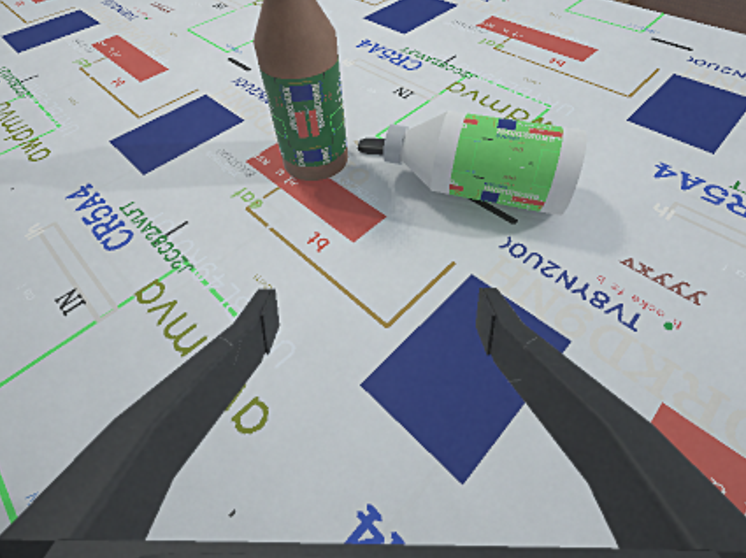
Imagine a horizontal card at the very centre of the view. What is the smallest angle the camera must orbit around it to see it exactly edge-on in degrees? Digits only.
55
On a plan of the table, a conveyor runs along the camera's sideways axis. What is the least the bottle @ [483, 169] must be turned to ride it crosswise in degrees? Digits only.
70
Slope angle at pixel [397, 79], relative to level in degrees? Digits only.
0
